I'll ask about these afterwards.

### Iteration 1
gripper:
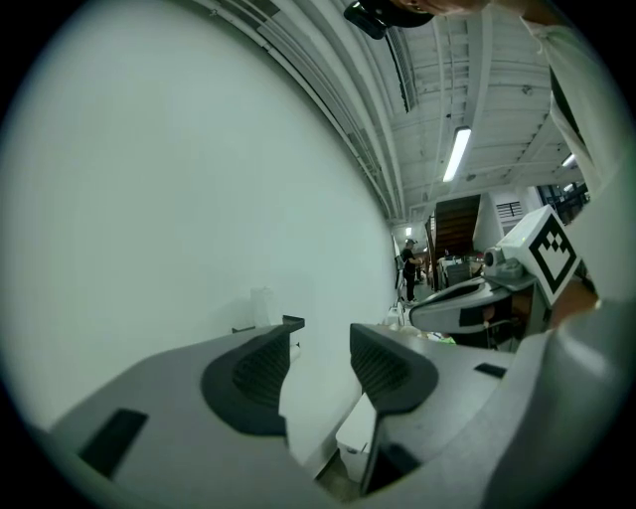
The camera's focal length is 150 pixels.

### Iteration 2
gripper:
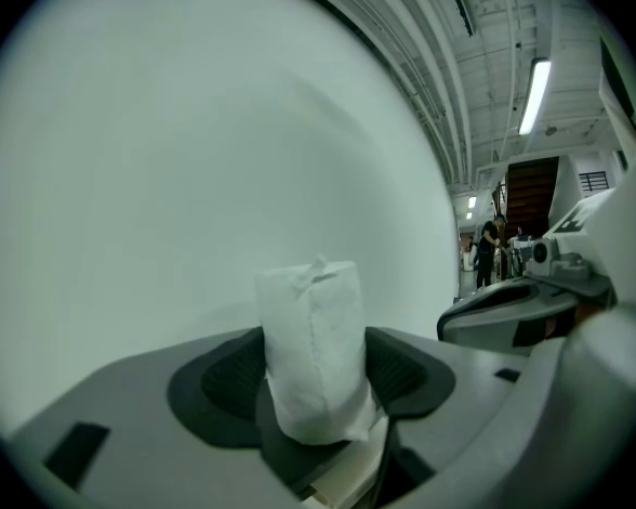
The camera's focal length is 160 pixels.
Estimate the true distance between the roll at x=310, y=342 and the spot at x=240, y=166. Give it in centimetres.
13.9 cm.

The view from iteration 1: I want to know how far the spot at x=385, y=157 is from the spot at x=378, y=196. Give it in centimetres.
108.9 cm.

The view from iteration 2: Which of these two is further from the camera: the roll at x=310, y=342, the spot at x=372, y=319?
The spot at x=372, y=319.

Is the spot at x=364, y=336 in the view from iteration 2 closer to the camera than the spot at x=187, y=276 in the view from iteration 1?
Yes.

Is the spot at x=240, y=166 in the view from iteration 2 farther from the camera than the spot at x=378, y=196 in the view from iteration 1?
No.

